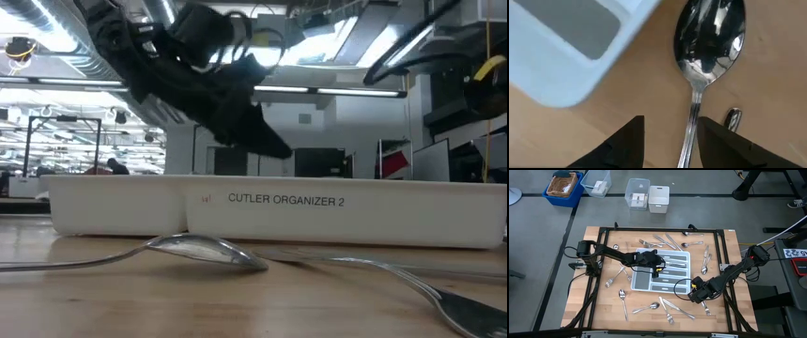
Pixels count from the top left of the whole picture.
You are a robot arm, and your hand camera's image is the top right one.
Going straight from the spoon at pixel (x=709, y=28) to the point at (x=680, y=2) covers 2.4 cm.
The distance between the lens and the spoon at pixel (x=709, y=28) is 12.4 cm.
From the viewpoint of this photo, the point at (x=653, y=165) is 14.6 cm away.
The direct distance between the point at (x=525, y=11) and the point at (x=518, y=114) works out to 7.3 cm.
The point at (x=752, y=26) has a depth from the camera of 12.6 cm.
Measured in 3D, the distance from the point at (x=653, y=165) to the point at (x=752, y=26) is 11.1 cm.
